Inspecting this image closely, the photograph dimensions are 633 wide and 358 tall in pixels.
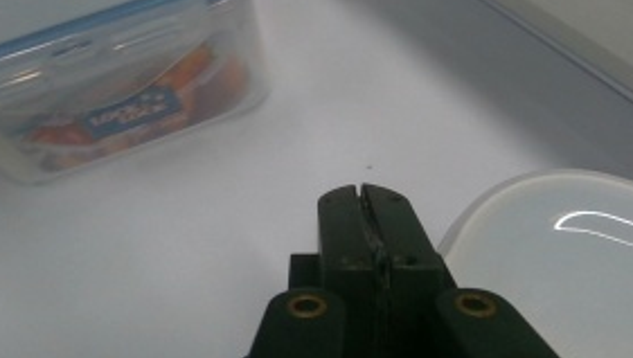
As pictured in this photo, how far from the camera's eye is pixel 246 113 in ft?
0.680

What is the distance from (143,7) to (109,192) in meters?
0.080

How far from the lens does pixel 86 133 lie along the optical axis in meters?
0.179

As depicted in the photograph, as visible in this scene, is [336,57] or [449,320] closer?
[449,320]

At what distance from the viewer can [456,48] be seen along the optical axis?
21.4cm

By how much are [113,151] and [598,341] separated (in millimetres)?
184

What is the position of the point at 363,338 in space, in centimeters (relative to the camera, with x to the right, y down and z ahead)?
(0.8, 2.6, 7.8)

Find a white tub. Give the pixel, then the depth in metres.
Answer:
[627, 275], 0.159 metres

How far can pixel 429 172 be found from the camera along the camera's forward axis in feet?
0.605

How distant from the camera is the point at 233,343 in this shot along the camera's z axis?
159 mm

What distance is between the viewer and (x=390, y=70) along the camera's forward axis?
211mm

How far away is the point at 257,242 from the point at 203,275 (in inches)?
0.88

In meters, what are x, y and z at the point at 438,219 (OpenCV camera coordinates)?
(0.043, 0.015, 0.174)

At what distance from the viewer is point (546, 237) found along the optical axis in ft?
0.546

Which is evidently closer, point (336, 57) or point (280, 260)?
point (280, 260)

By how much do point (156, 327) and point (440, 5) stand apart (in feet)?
0.600

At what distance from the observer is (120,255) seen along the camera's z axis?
0.590 feet

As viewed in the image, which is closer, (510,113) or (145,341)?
(145,341)
